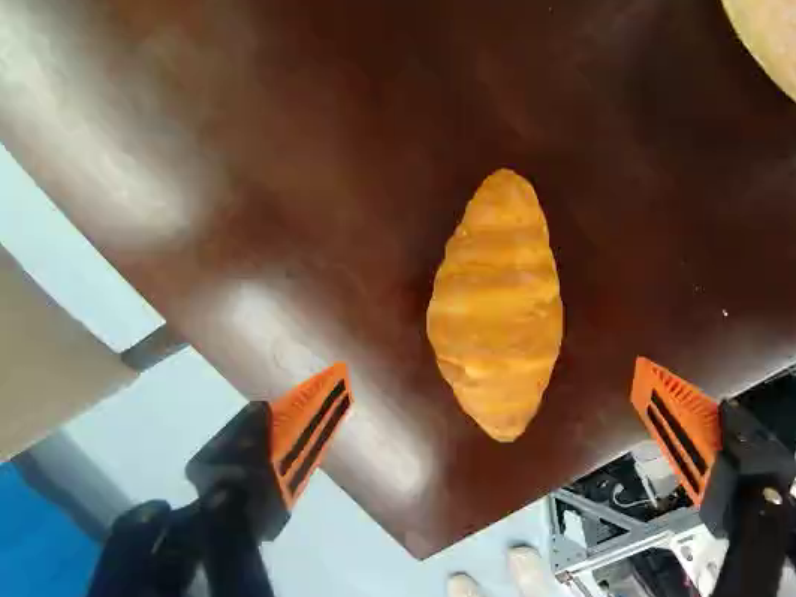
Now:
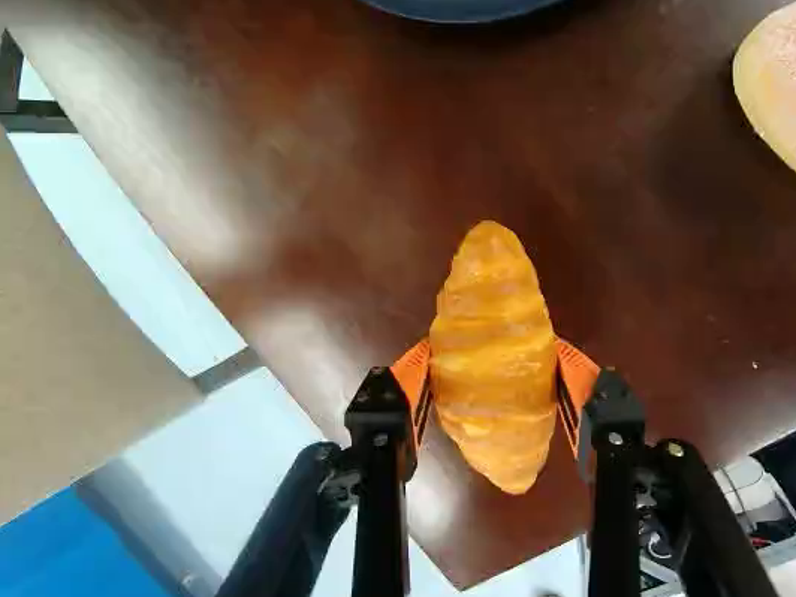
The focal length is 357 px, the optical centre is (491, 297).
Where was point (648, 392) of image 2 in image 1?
[615, 346]
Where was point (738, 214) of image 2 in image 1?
[716, 141]
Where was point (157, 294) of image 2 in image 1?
[89, 266]
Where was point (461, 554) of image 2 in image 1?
[420, 524]
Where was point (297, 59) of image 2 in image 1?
out of view
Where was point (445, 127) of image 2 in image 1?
[373, 30]
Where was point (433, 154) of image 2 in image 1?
[360, 66]
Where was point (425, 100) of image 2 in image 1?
out of view
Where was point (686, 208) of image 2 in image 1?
[659, 134]
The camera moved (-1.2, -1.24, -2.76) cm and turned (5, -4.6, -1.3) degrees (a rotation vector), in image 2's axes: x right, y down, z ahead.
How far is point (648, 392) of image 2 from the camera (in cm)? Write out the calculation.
Same point in image 1: (615, 346)
Lens distortion: small
With the camera's turn undone = (615, 346) rotated by (-5, 4.6, 1.3) degrees = (649, 384)
Parallax in y = 384 − 392 = -8 px, too small to triangulate
Estimated depth ≈ 22.5 cm
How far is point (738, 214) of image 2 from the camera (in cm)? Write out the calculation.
Same point in image 1: (716, 141)
Lens distortion: small
With the camera's turn undone = (716, 141) rotated by (-5, 4.6, 1.3) degrees = (753, 175)
Parallax in y = 175 − 214 = -39 px
Pixels from centre = 175 − 297 = -122 px
Depth = (focal length × move down − pixels from centre × move ahead) / parallax = (357 × (-1.24) − (-122) × (-2.76)) / (-39) = (-442.68 − 336.72) / (-39) = -779.4 / (-39) = 20.0 cm
